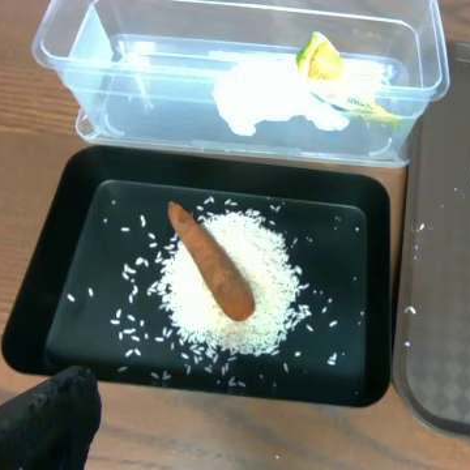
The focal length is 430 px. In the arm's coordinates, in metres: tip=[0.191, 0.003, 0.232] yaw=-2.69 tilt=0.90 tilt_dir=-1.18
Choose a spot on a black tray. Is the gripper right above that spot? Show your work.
Black tray: at (59, 334)
Spot straight below the gripper: (262, 420)
Gap right in the picture ≈ -0.159 m
Gap up in the picture ≈ 0.058 m
Picture right, in the arm's axes = (cos(yaw), sin(yaw)) = (cos(-2.69), sin(-2.69)) = (-0.900, -0.436)
Picture up, in the arm's axes = (-sin(yaw), cos(yaw)) = (0.436, -0.900)
Move = gap right × picture right + gap up × picture up = -0.159 × (-0.900, -0.436) + 0.058 × (0.436, -0.900) = (0.168, 0.017) m
Goal = tip + move = (0.191, 0.003) + (0.168, 0.017) = (0.359, 0.020) m
Distance to move = √(0.168² + 0.017²) = 0.169 m
Lined up (within 0.02 m)? 0.169 ≥ 0.02, so no
